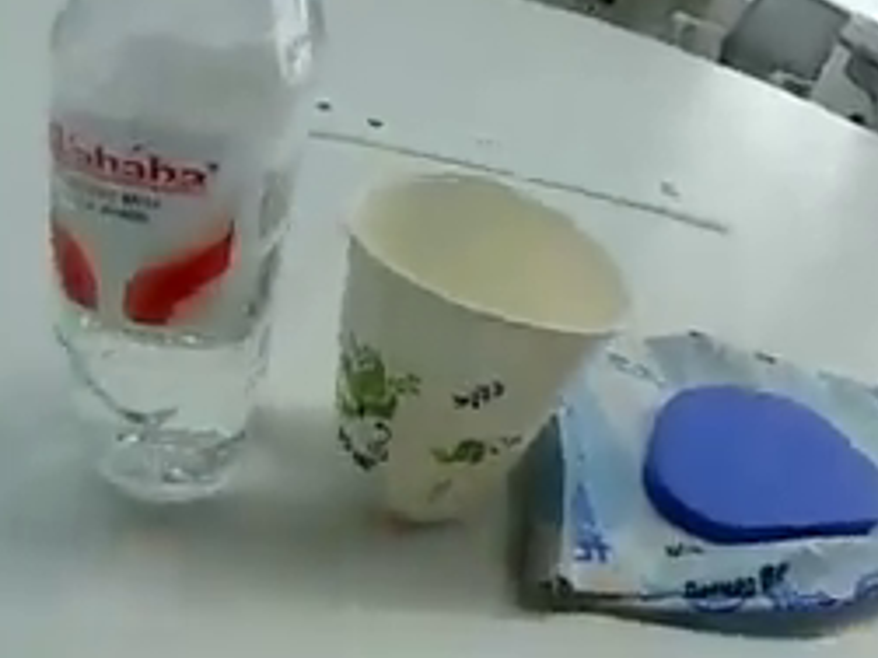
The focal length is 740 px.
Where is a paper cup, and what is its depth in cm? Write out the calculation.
Location: (432, 236)
Opposite edges: (349, 454), (535, 204)
Size in the image = √((535 − 349)² + (454 − 204)²) = 312 px
True size ≈ 8.5 cm
Distance from the camera = focal length × true size ÷ size in the image = 740 × 8.5 ÷ 312 = 20.2 cm
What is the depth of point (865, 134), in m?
0.967
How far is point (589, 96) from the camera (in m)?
0.591
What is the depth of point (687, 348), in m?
0.295
